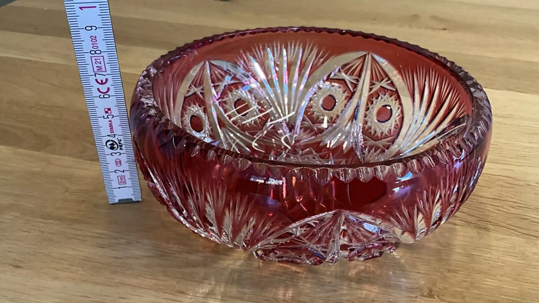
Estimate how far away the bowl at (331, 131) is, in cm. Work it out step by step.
Edge pixels: (131, 138), (491, 138)
Physical span ≈ 17.4 cm
Span in the image = 491 − 131 = 360 px
Focal length ≈ 520 px
Distance from the camera = focal length × physical span / span in the image = 520 × 17.4 / 360 = 25.1 cm
